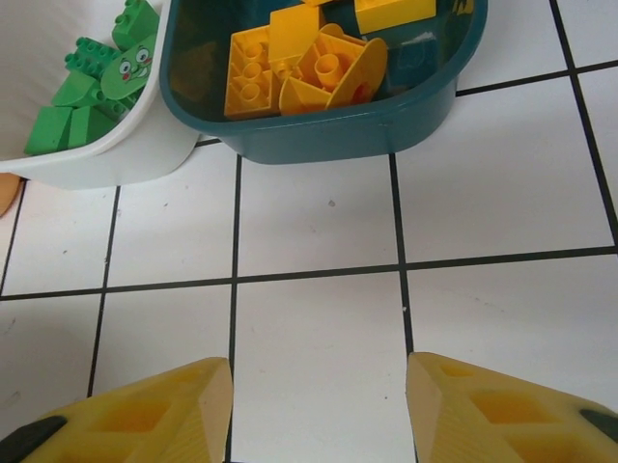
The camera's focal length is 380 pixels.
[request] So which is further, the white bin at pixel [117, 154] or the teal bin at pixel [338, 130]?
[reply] white bin
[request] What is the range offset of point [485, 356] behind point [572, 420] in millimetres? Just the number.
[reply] 121
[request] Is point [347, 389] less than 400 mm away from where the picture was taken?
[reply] yep
